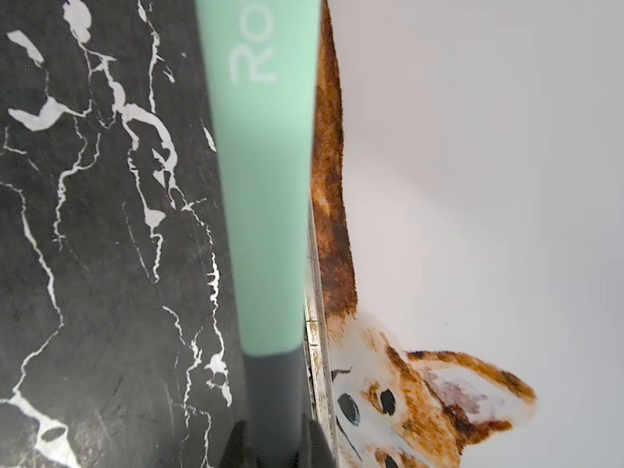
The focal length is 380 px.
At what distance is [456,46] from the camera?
17.1cm

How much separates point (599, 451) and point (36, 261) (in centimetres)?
22.8

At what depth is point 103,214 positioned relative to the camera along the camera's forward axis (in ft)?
0.438

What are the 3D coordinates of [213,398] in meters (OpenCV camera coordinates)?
(-0.046, 0.070, 0.172)

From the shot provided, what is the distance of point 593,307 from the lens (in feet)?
0.512

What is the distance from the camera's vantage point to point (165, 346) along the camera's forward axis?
6.09 inches

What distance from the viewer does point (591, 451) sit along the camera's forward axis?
0.169 meters

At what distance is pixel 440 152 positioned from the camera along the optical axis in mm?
188

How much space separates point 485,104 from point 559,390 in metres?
0.119

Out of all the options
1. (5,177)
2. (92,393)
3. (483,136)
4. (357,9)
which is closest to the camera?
(5,177)

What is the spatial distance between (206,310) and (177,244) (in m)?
0.032

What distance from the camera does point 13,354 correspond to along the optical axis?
0.394ft

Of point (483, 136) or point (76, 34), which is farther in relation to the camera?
point (483, 136)

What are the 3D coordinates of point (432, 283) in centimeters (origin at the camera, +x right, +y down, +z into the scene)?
(6.3, 2.4, 20.8)

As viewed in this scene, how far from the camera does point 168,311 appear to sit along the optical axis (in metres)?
0.154

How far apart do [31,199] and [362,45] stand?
17.1 centimetres

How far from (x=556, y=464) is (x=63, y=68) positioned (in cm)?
25.1

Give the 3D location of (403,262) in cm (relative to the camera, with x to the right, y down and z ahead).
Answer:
(5.1, 1.5, 21.9)

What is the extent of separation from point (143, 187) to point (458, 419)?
0.196 m

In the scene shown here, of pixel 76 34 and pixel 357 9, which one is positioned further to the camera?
pixel 357 9

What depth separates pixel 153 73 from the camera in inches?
5.50

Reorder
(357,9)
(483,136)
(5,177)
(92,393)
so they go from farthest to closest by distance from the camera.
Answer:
(357,9), (483,136), (92,393), (5,177)
